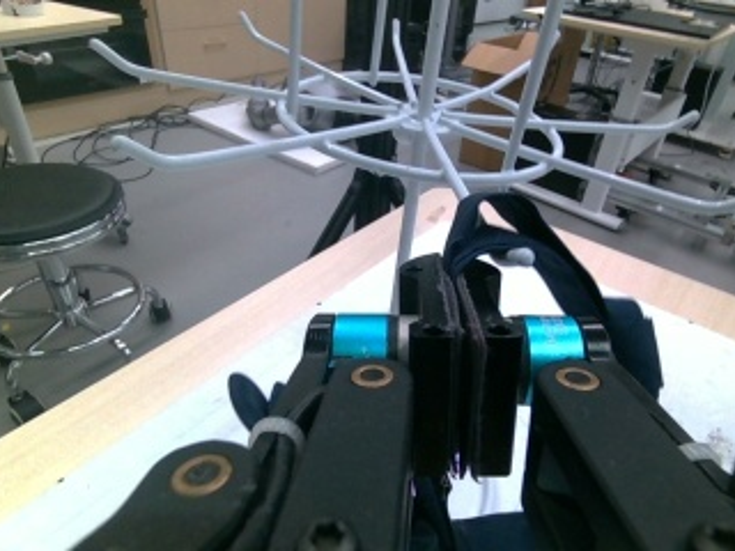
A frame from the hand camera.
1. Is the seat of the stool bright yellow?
No, the stool's seat is dark.
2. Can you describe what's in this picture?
A black robotic gripper with bright blue cylindrical parts holds a dark fabric strap near a pale metal rack with many curved arms, in a room with a wheeled stool and cables on the floor.
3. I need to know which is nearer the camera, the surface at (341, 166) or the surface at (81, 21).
the surface at (81, 21)
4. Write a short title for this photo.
Robot gripper holding a dark strap by a hook rack.
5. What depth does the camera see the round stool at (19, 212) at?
91.7 cm
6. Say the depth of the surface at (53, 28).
116.2 cm
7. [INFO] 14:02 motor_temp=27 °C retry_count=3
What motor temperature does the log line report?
27 °C
